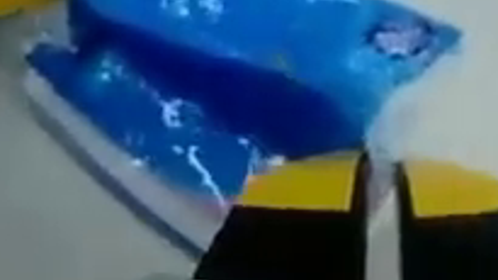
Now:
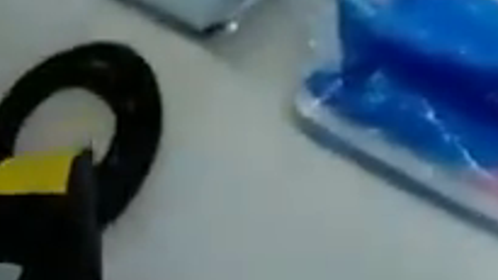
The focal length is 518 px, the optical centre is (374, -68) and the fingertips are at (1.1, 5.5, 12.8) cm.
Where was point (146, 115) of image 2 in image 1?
out of view
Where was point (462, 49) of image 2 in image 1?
[204, 31]
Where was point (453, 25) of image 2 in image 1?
out of view
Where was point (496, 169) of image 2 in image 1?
[233, 191]
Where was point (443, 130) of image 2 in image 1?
[174, 134]
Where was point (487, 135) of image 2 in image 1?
[231, 143]
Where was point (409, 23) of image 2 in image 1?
out of view
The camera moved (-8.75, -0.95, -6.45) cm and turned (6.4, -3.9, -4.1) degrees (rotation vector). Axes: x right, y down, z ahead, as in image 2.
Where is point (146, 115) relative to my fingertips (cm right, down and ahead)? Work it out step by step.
In image 1: out of view, so can't triangulate
Estimated depth ≈ 21.4 cm
Right of the camera ≈ -10.6 cm
Down from the camera ≈ 8.5 cm
From the fingertips = (right, down, depth) - fingertips = (-10.6, 8.5, 21.4) - (1.1, 5.5, 12.8) = (-11.7, 3.0, 8.6) cm
If I closed now, would that point be between the fingertips? no
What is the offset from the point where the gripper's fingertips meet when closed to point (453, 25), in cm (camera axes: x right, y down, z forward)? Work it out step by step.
In image 1: out of view, so can't triangulate
Estimated depth ≈ 22.5 cm
Right of the camera = (x - centre x) * depth / focal length = (453 - 374) * 22.5 / 518 = 3.4 cm
Down from the camera = (y - centre y) * depth / focal length = (25 - (-68)) * 22.5 / 518 = 4.0 cm
From the fingertips = (right, down, depth) - fingertips = (3.4, 4.0, 22.5) - (1.1, 5.5, 12.8) = (2.3, -1.5, 9.7) cm
If I closed now, would that point be between the fingertips? no
